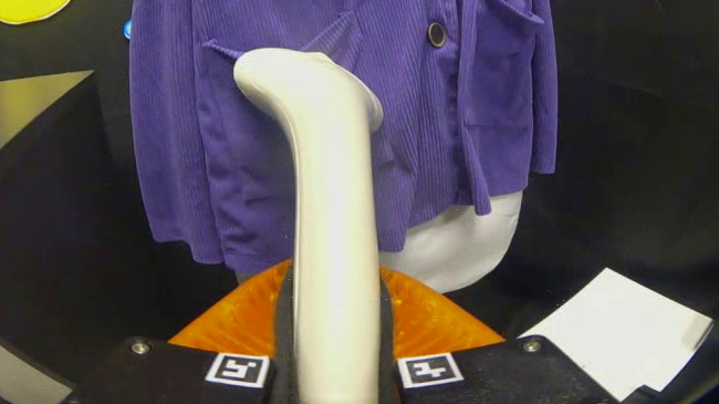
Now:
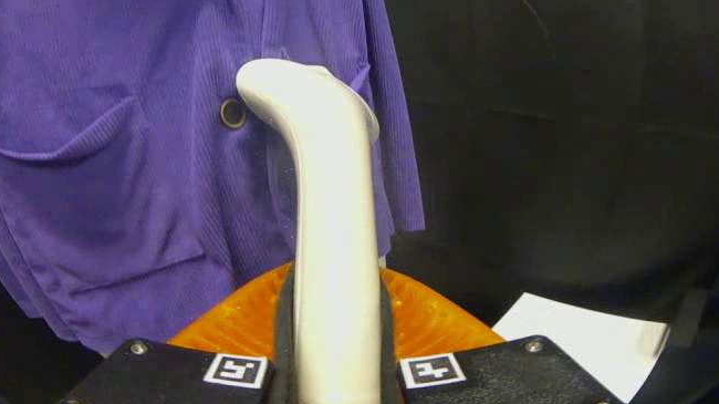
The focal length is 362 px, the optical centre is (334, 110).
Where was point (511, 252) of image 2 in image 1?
[604, 227]
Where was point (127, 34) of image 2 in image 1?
out of view
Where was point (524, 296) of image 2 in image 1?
[605, 272]
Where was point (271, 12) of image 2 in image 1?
out of view
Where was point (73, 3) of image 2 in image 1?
out of view
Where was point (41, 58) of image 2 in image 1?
out of view
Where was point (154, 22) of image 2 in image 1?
out of view
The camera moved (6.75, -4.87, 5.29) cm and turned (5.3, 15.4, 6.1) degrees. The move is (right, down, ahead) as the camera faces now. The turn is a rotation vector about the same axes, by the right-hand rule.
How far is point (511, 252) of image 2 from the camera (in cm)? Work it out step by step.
Same point in image 1: (604, 227)
Lens distortion: too large to triangulate
Depth by eye ≈ 61.6 cm
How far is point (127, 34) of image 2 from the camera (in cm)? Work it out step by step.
Same point in image 1: out of view, so can't triangulate
Depth by eye ≈ 21.1 cm
